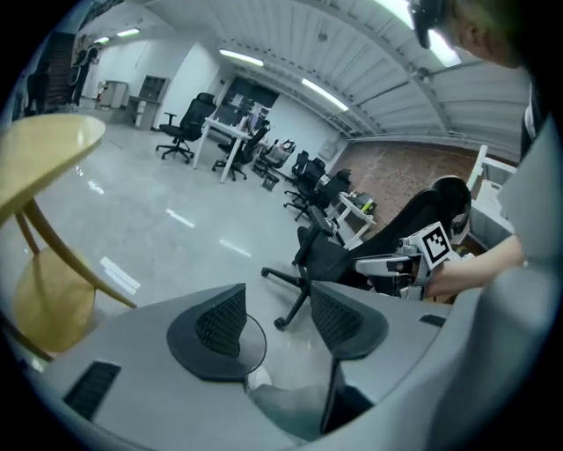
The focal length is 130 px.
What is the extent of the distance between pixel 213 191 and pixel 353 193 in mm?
2593

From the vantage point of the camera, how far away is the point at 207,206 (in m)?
1.201

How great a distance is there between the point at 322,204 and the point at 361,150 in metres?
2.662

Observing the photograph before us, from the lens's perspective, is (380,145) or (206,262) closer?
(206,262)

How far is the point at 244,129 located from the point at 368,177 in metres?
2.839

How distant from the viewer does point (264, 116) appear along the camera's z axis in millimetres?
3827

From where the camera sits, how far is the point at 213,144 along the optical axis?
3.283 meters

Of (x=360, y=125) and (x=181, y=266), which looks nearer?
(x=181, y=266)

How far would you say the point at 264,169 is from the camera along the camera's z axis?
333.0 centimetres

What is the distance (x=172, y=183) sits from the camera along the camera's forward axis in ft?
3.781

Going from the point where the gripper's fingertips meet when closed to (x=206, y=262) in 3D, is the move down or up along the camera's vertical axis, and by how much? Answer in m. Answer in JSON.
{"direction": "down", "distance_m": 0.204}

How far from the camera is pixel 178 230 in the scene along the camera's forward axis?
2.699ft

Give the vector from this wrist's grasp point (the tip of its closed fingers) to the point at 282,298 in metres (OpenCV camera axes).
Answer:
(0.016, 0.490, 0.768)

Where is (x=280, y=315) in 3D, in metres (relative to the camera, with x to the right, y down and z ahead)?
(0.005, 0.604, 0.757)

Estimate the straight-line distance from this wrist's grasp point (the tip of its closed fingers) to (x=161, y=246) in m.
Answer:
0.933

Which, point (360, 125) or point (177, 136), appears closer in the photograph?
point (177, 136)

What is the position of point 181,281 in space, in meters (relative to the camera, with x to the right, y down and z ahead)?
(-0.538, 0.325, 0.599)

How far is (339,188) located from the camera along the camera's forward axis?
199.0 cm

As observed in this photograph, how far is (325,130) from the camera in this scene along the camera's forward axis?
3.840 meters

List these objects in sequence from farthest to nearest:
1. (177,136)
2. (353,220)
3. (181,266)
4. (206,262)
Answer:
(353,220) → (177,136) → (206,262) → (181,266)

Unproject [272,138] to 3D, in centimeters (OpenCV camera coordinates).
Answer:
(-24.4, -285.5, 408.4)

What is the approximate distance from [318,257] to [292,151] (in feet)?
10.124

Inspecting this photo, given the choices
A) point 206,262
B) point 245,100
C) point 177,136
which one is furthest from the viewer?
point 245,100

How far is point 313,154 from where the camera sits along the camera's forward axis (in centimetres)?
420.7

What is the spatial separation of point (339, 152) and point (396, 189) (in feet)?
9.938

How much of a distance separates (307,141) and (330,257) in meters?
4.496

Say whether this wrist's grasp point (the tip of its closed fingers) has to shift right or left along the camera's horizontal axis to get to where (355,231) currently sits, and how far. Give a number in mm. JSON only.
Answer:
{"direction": "right", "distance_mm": 1400}
